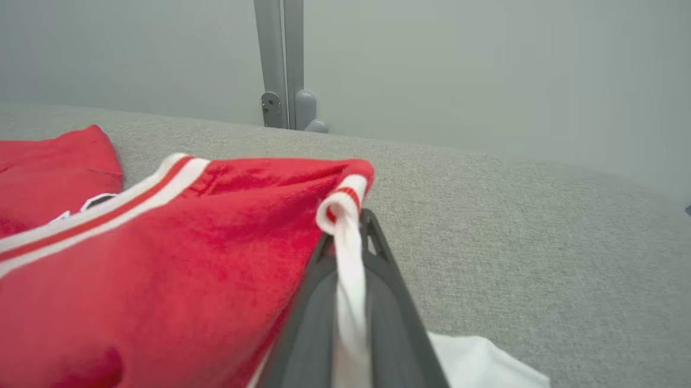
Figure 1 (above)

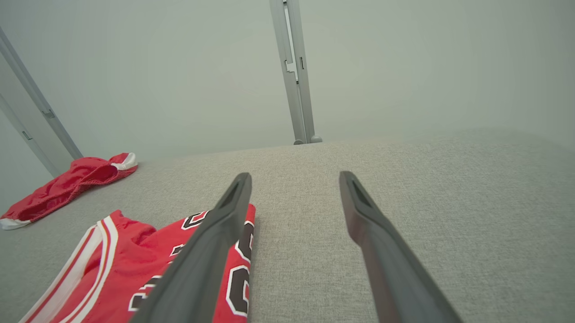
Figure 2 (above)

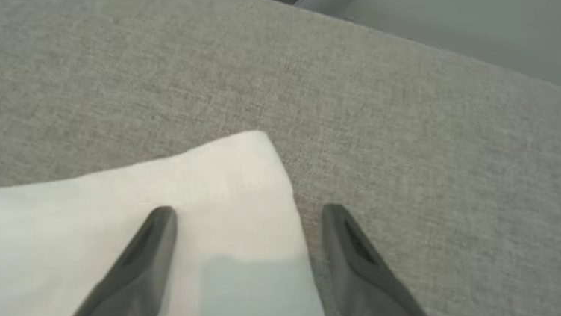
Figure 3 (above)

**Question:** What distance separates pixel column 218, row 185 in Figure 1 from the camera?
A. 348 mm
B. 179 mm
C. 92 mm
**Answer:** B

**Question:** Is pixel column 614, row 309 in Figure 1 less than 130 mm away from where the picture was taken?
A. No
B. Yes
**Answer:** A

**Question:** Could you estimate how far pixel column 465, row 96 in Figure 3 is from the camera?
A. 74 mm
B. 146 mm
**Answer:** B

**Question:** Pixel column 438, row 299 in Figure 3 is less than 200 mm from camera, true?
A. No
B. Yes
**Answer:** B

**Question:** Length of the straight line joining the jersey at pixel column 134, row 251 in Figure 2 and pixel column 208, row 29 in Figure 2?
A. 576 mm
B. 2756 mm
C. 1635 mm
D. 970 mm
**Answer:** A

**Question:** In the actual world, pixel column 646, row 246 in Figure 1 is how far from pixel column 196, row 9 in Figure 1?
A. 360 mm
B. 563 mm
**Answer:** B

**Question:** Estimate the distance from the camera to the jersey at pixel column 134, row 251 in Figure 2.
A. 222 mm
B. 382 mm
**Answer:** A

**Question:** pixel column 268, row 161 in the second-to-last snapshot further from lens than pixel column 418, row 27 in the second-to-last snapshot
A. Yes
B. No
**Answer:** B

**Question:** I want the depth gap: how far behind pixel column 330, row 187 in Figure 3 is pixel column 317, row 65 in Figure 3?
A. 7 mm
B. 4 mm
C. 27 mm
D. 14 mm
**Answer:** C

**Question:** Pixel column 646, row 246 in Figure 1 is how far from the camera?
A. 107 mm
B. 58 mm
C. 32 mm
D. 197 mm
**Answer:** D

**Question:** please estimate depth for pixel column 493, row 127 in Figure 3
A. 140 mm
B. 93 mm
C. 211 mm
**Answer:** A

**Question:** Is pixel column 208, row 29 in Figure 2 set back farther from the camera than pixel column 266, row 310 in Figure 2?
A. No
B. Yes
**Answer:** B

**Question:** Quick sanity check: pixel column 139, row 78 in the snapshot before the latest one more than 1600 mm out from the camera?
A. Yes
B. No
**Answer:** B

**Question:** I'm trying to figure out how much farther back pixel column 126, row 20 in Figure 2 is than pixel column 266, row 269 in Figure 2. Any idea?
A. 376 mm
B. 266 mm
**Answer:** A

